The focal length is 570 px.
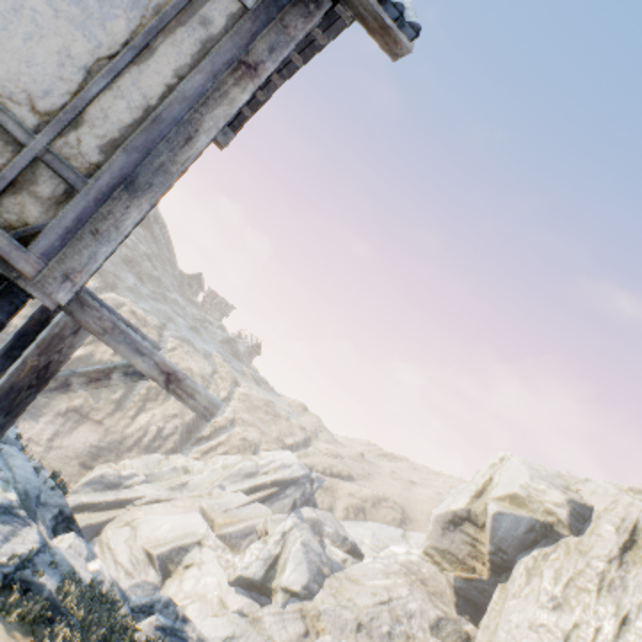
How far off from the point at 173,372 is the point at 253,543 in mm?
34880

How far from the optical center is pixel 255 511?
3957cm

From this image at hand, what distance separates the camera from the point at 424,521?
6233 cm

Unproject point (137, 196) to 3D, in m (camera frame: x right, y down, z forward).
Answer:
(-1.26, -0.86, 3.69)

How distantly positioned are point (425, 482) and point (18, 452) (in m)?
72.4

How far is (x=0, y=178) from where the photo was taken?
3.24 m

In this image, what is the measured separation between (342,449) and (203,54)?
74.2m

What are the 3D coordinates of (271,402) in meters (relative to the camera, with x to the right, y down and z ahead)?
(-6.54, 9.48, 72.21)

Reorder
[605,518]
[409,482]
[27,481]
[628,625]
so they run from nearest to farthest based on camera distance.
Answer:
[27,481], [628,625], [605,518], [409,482]

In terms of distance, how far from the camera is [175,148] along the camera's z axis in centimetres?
376

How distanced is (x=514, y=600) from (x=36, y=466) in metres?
25.7

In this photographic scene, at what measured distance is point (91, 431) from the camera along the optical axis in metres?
43.6

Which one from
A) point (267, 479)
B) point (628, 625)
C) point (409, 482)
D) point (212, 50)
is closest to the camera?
point (212, 50)

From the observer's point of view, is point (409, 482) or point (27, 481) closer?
point (27, 481)

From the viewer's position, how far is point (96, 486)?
3903 centimetres

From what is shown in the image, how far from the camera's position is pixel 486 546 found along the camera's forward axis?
114ft

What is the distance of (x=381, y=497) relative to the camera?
6123cm

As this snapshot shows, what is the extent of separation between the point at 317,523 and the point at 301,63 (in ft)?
118

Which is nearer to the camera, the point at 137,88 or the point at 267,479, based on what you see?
the point at 137,88

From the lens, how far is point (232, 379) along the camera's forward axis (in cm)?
7014

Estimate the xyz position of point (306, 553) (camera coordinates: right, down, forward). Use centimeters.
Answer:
(-107, 1289, 3496)

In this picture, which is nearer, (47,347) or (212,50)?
(212,50)

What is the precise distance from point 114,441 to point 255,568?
1692 centimetres
